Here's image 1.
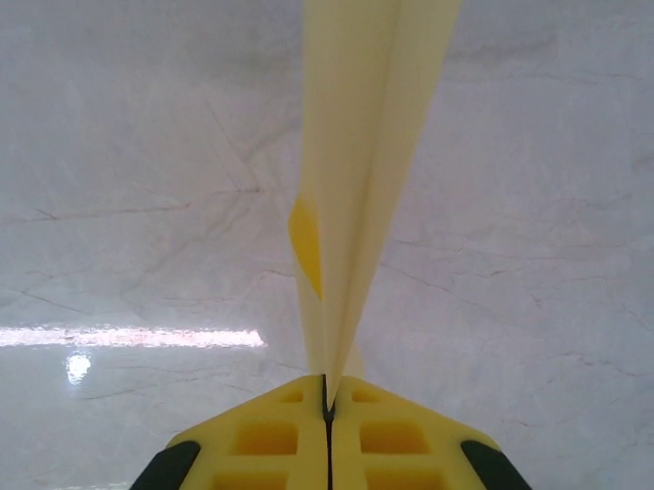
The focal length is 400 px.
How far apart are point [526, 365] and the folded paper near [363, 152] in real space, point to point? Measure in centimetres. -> about 22 cm
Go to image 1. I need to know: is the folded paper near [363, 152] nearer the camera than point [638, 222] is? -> yes
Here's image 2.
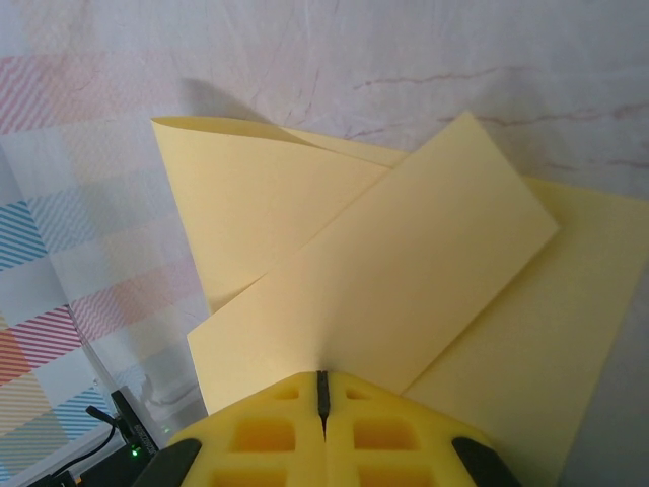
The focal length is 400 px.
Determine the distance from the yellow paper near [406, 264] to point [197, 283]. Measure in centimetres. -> about 9 cm
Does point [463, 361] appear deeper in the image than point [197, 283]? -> no
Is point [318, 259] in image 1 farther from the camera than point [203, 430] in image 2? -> yes
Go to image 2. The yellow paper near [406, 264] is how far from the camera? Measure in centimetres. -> about 6 cm
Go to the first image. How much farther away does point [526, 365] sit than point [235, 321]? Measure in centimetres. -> about 9 cm
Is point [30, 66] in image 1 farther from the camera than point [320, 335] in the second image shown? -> yes
